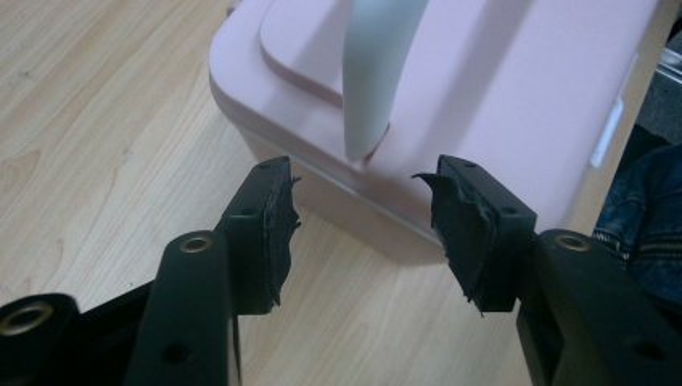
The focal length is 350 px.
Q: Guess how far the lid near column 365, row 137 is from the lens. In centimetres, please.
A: 13.2 centimetres.
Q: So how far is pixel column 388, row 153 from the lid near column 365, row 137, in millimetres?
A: 18 millimetres.
